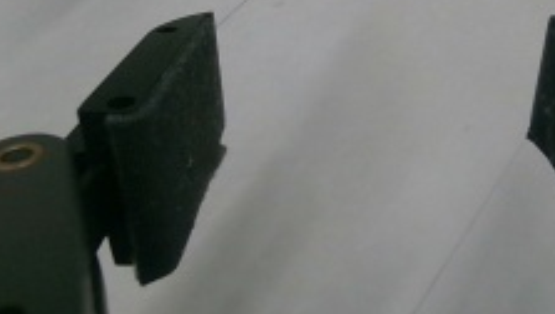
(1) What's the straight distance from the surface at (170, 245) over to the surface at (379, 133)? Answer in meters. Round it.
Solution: 0.08 m
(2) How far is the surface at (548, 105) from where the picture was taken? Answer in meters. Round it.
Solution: 0.10 m
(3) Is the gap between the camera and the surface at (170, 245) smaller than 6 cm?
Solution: no
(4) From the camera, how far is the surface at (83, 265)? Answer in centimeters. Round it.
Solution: 6 cm
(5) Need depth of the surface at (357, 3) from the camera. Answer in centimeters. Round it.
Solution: 16 cm
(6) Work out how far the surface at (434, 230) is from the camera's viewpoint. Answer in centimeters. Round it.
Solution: 14 cm
